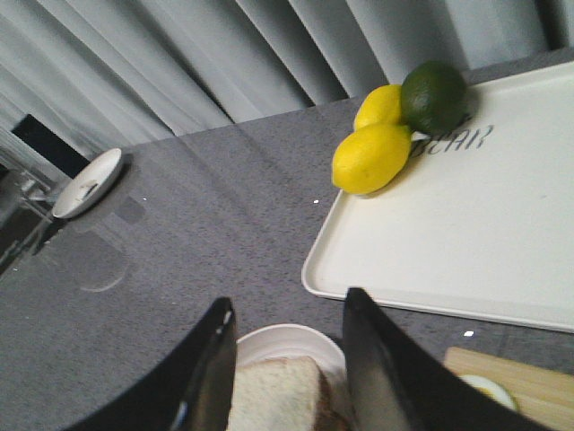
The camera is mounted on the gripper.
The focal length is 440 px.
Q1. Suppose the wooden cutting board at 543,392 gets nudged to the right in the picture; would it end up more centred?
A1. No.

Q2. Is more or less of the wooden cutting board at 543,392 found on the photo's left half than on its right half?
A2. Less.

